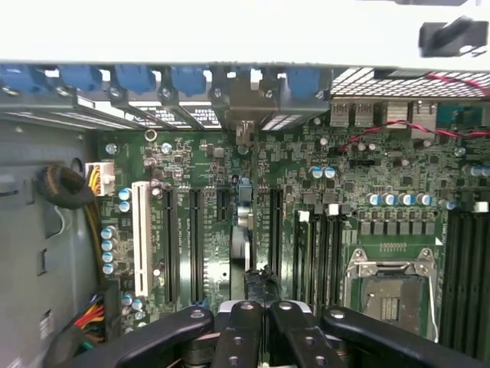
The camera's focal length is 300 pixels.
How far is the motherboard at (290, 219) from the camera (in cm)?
23.7
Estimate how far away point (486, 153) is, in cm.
23.6
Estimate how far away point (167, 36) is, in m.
0.08
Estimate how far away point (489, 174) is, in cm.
23.5
